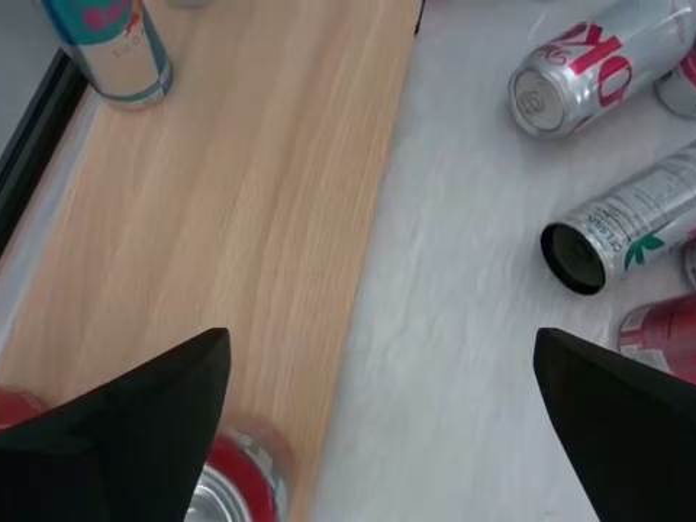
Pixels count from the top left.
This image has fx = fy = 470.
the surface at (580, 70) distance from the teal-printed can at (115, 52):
11.4 inches
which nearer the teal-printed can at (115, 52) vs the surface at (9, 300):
the teal-printed can at (115, 52)
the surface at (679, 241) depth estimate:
12.0 inches
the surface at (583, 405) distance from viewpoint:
3.5 inches
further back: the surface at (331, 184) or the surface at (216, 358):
the surface at (331, 184)
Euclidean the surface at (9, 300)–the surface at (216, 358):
11.7 inches
